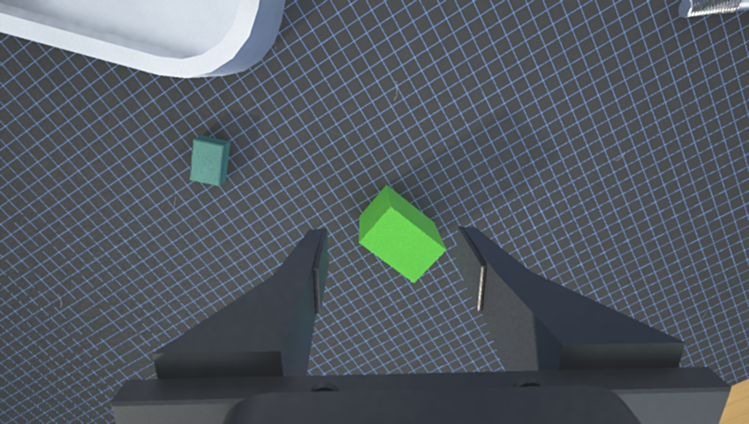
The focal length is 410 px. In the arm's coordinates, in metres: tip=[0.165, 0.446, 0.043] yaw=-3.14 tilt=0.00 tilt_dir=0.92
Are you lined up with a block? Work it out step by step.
Block: pixel (400, 234)
Spot straight below the gripper: (380, 169)
Error right in the image ≈ 0.010 m
Error up in the image ≈ -0.027 m
Image right, in the arm's axes = (cos(yaw), sin(yaw)) = (cos(-3.14), sin(-3.14)) = (-1.000, -0.002)
Image up, in the arm's axes = (-sin(yaw), cos(yaw)) = (0.002, -1.000)
Move = error right × image right + error up × image up = 0.010 × (-1.000, -0.002) + (-0.027) × (0.002, -1.000) = (-0.010, 0.027) m
Goal = tip + move = (0.165, 0.446) + (-0.010, 0.027) = (0.155, 0.473) m
Length of the move = √((-0.010)² + 0.027²) = 0.029 m
Lined up (within 0.02 m)? 0.029 ≥ 0.02, so no
